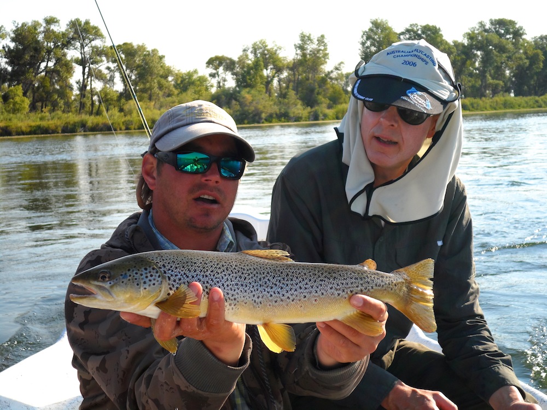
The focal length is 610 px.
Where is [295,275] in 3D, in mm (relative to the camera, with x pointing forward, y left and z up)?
(2365, -86, -275)

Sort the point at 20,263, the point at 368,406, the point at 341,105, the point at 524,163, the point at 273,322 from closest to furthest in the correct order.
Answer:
the point at 273,322, the point at 368,406, the point at 20,263, the point at 524,163, the point at 341,105

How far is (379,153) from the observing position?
3406mm

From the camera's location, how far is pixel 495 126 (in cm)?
3856

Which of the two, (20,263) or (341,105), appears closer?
(20,263)

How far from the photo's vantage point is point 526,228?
33.6 ft

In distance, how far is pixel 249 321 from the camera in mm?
2234

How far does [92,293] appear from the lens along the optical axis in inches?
82.4

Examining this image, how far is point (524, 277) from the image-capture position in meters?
7.64

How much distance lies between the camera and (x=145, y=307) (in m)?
2.11

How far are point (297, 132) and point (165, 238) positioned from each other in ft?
131

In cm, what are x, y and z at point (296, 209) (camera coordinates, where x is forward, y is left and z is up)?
(350, -13, -3)

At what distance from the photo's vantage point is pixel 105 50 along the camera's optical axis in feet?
182

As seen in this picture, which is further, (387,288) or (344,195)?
(344,195)

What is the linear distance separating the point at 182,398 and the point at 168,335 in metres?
0.29

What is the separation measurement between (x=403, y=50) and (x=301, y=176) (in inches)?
37.1

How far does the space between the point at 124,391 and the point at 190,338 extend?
350mm

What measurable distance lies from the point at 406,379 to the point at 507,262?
5.31 m

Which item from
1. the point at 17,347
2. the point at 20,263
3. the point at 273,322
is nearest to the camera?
the point at 273,322

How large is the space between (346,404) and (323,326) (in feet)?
3.12

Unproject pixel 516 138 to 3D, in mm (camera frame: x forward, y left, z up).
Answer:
(27609, -11015, 3011)

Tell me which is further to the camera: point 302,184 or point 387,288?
point 302,184

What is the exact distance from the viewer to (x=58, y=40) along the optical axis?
6116 cm
